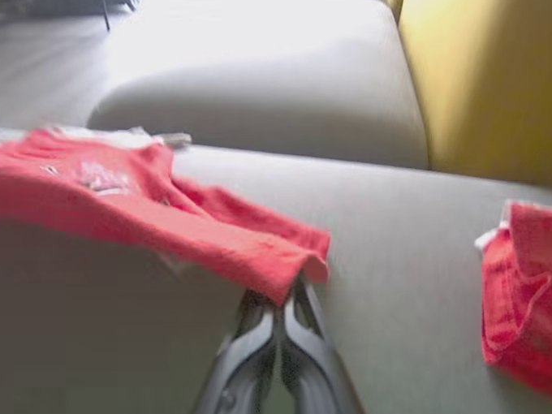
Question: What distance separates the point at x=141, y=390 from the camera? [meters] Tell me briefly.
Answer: From where the picture was taken, the point at x=141, y=390 is about 0.228 meters away.

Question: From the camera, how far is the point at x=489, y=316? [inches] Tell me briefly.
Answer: The estimated depth of the point at x=489, y=316 from the camera is 9.5 inches.

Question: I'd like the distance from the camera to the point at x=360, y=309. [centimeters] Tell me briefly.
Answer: From where the picture was taken, the point at x=360, y=309 is about 27.4 centimeters away.

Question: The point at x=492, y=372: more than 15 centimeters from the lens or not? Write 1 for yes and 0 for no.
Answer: 1

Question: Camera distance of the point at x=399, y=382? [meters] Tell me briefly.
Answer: Relative to the camera, the point at x=399, y=382 sits at a depth of 0.234 meters.

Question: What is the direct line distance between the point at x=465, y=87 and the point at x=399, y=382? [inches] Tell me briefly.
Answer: Taking depth into account, the point at x=465, y=87 and the point at x=399, y=382 are 17.4 inches apart.

